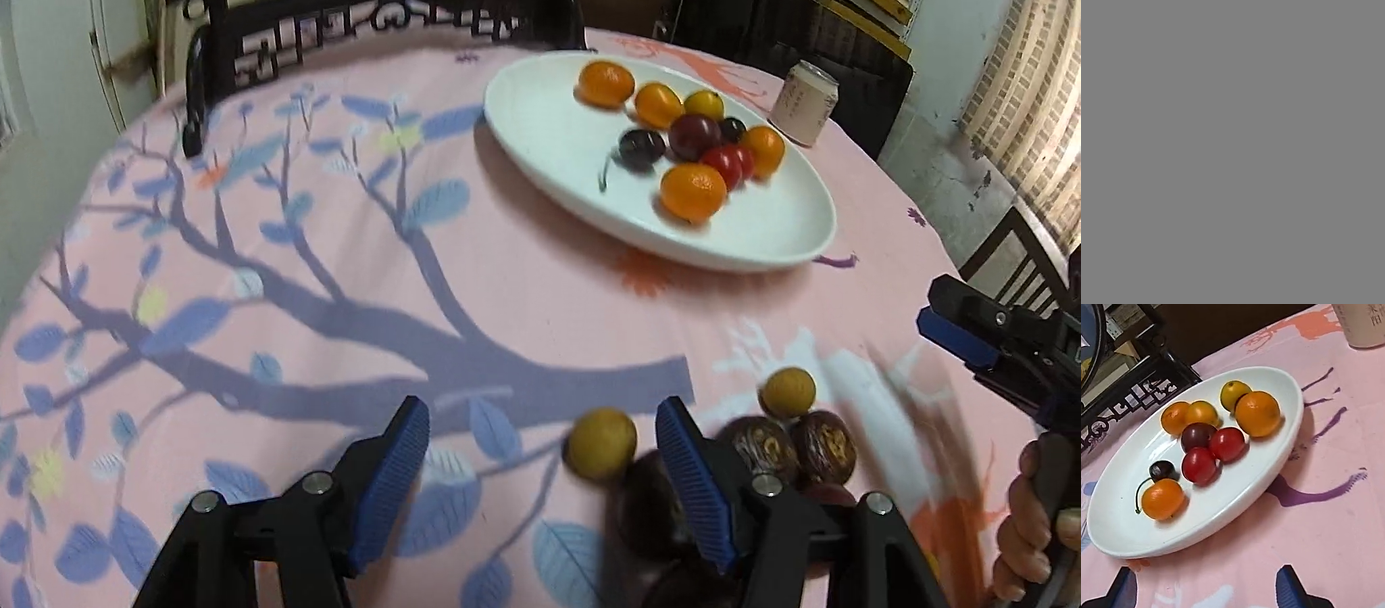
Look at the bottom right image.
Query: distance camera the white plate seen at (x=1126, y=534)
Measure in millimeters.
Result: 272 millimeters
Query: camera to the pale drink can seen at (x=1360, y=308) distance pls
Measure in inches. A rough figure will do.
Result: 11 inches
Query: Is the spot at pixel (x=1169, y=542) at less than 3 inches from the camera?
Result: no
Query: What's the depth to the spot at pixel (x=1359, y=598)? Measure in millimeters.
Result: 134 millimeters
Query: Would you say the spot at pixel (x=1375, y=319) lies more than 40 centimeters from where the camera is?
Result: no
